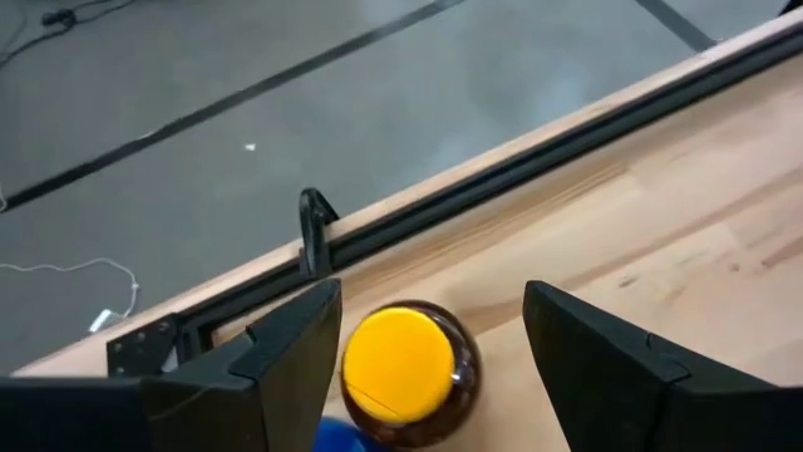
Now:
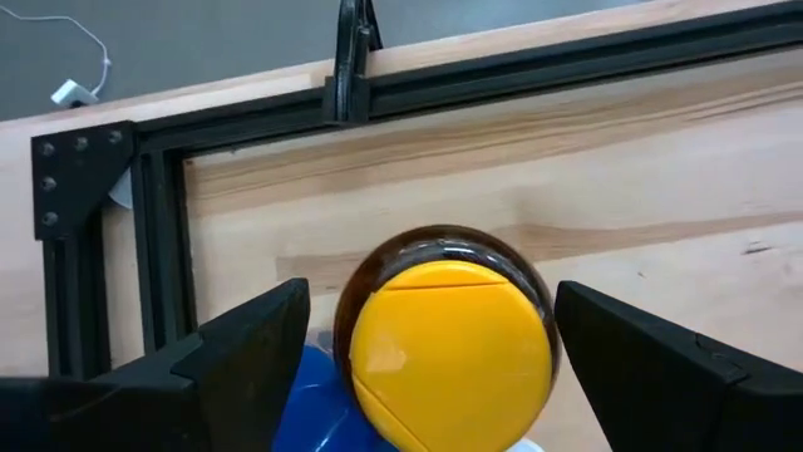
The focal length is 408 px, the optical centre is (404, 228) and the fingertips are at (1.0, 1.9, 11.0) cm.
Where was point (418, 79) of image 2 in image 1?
[361, 233]
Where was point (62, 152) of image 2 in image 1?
[127, 347]
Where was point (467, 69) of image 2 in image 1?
[390, 219]
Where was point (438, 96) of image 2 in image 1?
[377, 240]
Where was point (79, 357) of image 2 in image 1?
out of view
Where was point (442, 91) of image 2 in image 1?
[379, 236]
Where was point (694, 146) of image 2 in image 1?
[558, 225]
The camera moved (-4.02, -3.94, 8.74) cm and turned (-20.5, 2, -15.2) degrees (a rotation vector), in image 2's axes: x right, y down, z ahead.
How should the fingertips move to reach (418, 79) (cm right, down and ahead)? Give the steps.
Match in image 1: (361, 233)
Lens distortion: small
Without the rotation = (361, 233) rotated by (20.5, -2, 15.2) degrees = (364, 68)
Parallax in x = 364 - 418 = -54 px
Pixels from centre = 364 - 404 = -40 px
Depth = (focal length * move right - pixels from centre * move ahead) / parallax = (408 * (-4.02) - (-40) * 8.74) / (-54) = (-1640.16 - (-349.6)) / (-54) = -1290.56 / (-54) = 23.9 cm
Right of the camera = (x - centre x) * depth / focal length = (418 - 404) * 23.9 / 408 = 0.8 cm
Down from the camera = (y - centre y) * depth / focal length = (79 - 228) * 23.9 / 408 = -8.7 cm
From the fingertips = (right, down, depth) - fingertips = (0.8, -8.7, 23.9) - (1.0, 1.9, 11.0) = (-0.2, -10.6, 12.9) cm
Between the fingers? no
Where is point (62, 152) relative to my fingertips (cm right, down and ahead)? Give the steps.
Match in image 1: (127, 347)
Lens distortion: small
Without the rotation = (127, 347) rotated by (20.5, -2, 15.2) degrees = (105, 121)
Parallax in x = 105 - 62 = 43 px
Pixels from centre = 105 - 404 = -299 px
Depth = (focal length * move right - pixels from centre * move ahead) / parallax = (408 * (-4.02) - (-299) * 8.74) / 43 = (-1640.16 - (-2613.26)) / 43 = 973.1 / 43 = 22.6 cm
Right of the camera ≈ -19.3 cm
Down from the camera ≈ -4.3 cm
From the fingertips = (right, down, depth) - fingertips = (-19.3, -4.3, 22.6) - (1.0, 1.9, 11.0) = (-20.3, -6.2, 11.6) cm
Between the fingers? no
